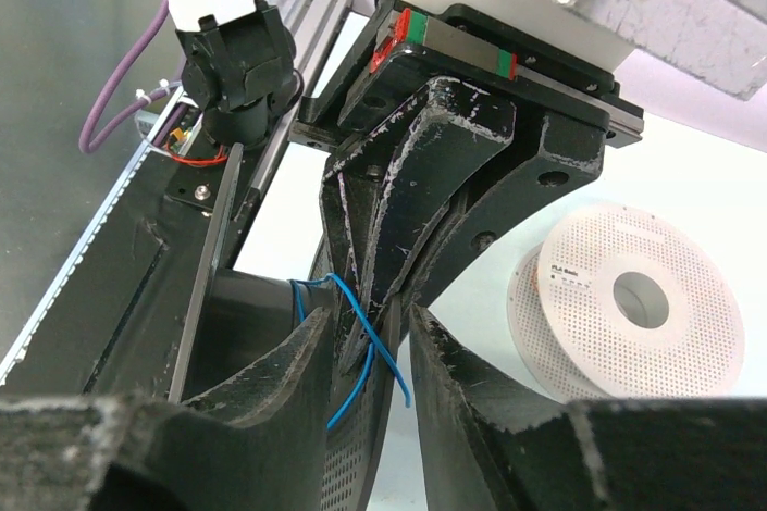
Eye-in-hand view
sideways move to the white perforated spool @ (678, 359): Right by 26.0 cm
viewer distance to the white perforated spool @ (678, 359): 39.5 cm
